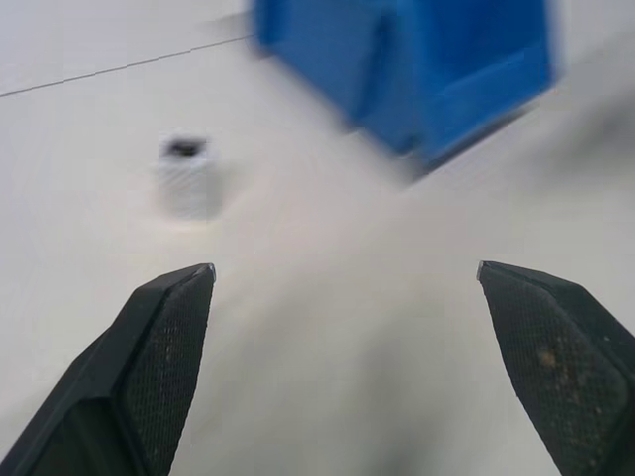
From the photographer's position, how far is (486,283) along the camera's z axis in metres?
0.100

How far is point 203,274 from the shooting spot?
3.79 inches

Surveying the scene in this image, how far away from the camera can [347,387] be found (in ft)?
0.451

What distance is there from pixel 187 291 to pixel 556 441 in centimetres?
7.7

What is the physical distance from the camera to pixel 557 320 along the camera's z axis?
0.232 ft

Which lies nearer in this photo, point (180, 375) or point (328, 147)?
point (180, 375)

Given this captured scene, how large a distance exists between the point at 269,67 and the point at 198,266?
206mm

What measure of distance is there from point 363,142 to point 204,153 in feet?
0.343

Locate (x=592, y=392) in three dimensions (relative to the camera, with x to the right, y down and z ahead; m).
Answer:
(0.044, 0.025, 0.062)

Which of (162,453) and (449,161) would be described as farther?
(449,161)

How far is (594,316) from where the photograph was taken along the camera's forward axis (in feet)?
0.224

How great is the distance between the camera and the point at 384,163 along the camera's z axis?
0.229m

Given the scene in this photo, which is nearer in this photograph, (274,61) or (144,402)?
(144,402)

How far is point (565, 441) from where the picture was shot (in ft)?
0.224

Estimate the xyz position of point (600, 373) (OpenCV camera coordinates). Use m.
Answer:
(0.044, 0.021, 0.060)

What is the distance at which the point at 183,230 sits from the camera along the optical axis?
171 mm

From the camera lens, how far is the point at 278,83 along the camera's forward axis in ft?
0.837

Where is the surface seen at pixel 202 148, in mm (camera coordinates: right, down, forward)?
(-50, -40, 170)

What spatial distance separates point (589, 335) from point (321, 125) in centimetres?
19.9

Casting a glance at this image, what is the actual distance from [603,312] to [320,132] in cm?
18.9

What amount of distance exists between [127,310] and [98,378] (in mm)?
15
